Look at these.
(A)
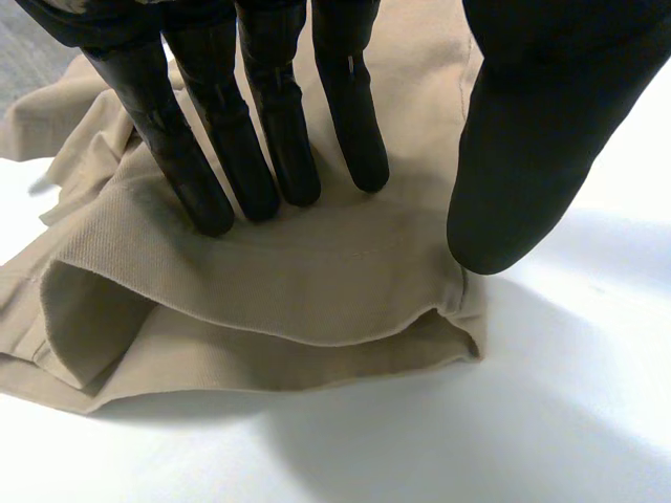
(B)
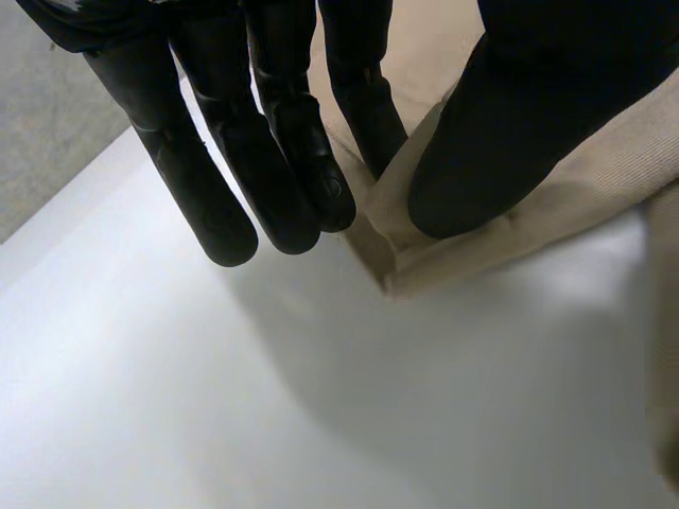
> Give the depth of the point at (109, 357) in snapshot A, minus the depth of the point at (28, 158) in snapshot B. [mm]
-279
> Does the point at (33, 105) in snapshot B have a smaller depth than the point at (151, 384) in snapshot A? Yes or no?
no
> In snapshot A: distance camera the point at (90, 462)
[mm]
145
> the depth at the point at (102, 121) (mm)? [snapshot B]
466
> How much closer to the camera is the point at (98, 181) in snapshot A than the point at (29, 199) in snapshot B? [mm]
193
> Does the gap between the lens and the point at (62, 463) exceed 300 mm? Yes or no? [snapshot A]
no
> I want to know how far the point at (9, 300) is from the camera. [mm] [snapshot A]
185
